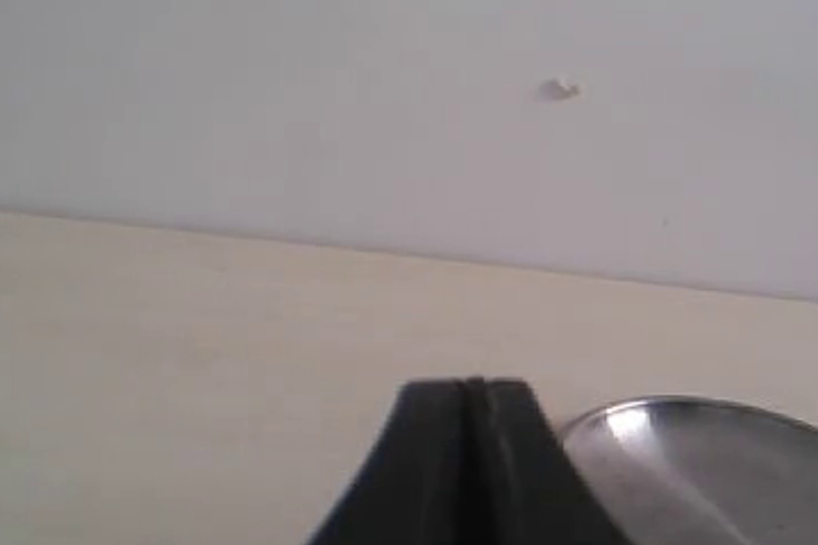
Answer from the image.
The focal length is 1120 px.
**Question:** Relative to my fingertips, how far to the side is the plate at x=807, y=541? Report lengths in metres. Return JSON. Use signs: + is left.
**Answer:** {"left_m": -0.15}

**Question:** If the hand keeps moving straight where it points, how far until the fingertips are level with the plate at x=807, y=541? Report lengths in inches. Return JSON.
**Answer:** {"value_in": 12}

